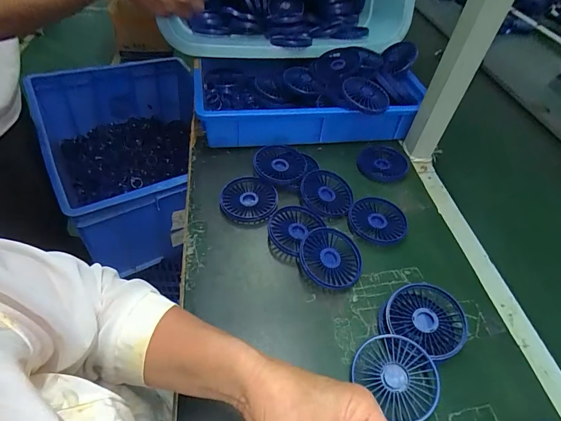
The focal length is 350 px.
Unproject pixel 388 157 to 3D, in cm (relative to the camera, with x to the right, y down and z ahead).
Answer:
(19.3, -9.5, 62.6)

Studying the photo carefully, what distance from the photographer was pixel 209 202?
1.778 ft

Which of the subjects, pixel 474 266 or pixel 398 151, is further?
pixel 398 151

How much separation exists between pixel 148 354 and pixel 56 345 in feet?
0.225

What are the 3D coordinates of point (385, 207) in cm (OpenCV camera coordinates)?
(16.1, -0.5, 53.9)

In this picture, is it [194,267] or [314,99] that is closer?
[194,267]

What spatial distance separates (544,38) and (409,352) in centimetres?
143.3

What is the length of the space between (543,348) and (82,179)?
966 millimetres

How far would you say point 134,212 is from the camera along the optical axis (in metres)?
0.669

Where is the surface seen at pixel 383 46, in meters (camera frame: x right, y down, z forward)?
(0.234, -0.371, 0.794)

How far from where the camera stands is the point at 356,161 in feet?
2.047

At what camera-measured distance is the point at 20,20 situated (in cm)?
30.1

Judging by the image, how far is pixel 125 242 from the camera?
2.305 ft

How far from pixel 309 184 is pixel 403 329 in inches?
9.91

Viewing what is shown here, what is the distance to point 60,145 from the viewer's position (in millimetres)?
995

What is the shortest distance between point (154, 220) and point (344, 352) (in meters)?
0.471

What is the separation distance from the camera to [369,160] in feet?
2.051

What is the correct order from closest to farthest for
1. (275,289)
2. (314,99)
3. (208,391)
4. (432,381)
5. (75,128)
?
(208,391), (432,381), (275,289), (314,99), (75,128)

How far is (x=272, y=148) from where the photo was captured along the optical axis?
60.0cm

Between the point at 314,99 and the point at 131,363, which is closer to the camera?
the point at 131,363

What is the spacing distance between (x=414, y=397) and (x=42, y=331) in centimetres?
33.7

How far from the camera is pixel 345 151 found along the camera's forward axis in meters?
0.646

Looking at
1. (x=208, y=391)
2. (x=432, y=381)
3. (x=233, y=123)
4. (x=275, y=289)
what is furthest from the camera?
(x=233, y=123)
